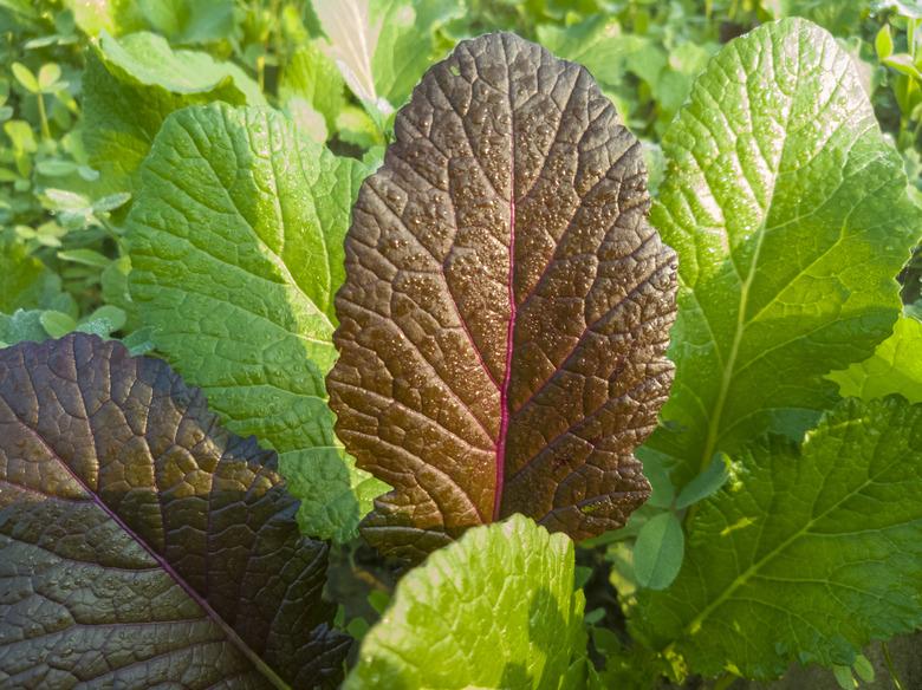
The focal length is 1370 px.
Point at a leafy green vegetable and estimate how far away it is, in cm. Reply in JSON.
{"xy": [501, 306], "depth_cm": 54.1}
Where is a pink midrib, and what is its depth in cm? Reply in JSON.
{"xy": [507, 332], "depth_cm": 54.6}
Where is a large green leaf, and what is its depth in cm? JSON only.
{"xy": [252, 285], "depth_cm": 61.9}
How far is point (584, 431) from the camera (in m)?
0.559
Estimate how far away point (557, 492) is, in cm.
57.2
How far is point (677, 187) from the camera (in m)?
0.620
